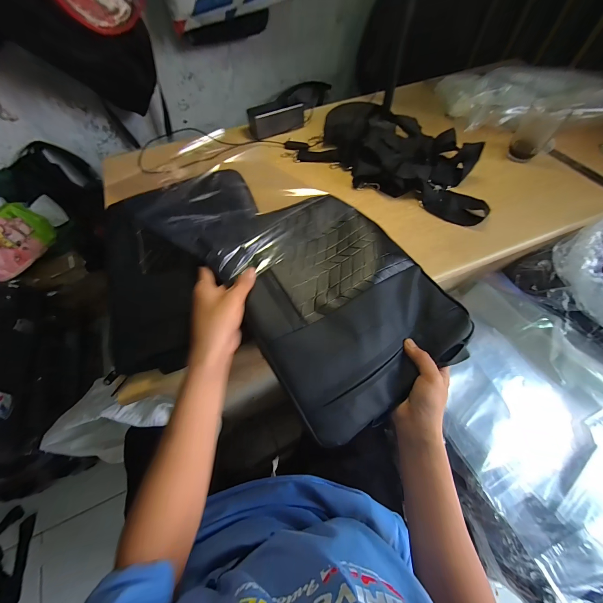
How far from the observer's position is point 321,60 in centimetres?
111.6

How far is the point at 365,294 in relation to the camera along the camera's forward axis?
36.9cm

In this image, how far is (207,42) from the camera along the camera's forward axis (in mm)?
897

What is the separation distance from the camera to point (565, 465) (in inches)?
16.54

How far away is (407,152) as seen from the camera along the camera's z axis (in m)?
0.552

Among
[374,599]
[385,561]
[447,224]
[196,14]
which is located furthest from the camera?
[196,14]

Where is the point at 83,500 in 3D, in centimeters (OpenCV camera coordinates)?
(-77.1, 70.4, 95.1)

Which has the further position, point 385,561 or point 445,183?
point 445,183

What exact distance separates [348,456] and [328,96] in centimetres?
135.0

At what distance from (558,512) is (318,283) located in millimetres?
487

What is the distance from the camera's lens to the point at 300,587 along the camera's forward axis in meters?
0.227

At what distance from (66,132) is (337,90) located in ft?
3.525

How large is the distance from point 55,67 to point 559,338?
142.4cm

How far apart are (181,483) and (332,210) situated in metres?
0.441

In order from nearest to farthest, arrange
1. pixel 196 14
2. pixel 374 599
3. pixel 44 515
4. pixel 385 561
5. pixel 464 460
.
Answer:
pixel 374 599 < pixel 385 561 < pixel 464 460 < pixel 196 14 < pixel 44 515

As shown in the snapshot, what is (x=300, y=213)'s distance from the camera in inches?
18.87

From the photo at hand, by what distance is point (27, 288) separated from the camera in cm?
90.6

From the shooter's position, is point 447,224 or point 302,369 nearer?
point 302,369

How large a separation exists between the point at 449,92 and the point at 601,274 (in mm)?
538

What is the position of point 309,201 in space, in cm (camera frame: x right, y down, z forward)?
(1.6, -18.9, 50.8)

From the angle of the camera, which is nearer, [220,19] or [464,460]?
[464,460]

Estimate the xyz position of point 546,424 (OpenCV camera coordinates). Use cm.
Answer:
(41.2, 20.7, 45.1)

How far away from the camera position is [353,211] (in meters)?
0.467
